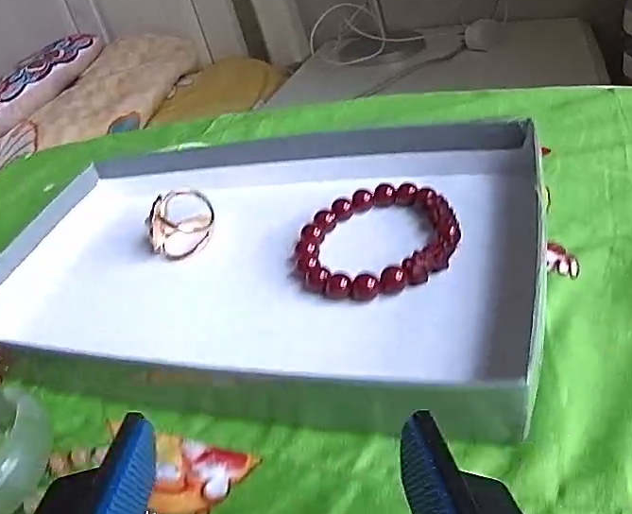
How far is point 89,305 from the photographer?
296mm

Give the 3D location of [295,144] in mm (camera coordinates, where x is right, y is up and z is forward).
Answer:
(-11, 65, 329)

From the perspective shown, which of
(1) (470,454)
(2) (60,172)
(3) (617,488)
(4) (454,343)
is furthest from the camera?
(2) (60,172)

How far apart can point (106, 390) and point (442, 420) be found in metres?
0.140

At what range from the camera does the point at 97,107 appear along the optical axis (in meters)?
0.937

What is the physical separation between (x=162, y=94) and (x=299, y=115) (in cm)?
69.5

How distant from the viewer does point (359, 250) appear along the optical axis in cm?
27.4

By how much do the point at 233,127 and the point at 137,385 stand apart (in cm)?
25.6

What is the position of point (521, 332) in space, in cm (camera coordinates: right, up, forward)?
(7.6, -2.7, 20.3)

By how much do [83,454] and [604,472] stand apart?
18.9cm

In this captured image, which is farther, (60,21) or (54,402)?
(60,21)

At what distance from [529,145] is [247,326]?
6.32 inches

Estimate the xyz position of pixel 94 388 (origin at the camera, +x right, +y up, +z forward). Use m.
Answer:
(-0.094, -0.056, 0.231)

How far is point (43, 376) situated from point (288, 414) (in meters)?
0.125

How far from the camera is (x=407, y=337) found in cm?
22.2

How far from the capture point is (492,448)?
173 mm

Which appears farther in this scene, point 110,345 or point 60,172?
point 60,172

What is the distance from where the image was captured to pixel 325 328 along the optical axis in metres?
0.237

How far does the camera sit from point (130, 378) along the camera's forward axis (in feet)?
0.702

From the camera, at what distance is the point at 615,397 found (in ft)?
0.570

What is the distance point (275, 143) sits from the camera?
334 mm

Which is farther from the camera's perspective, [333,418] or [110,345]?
[110,345]

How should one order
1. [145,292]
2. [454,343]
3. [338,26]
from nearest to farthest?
[454,343], [145,292], [338,26]
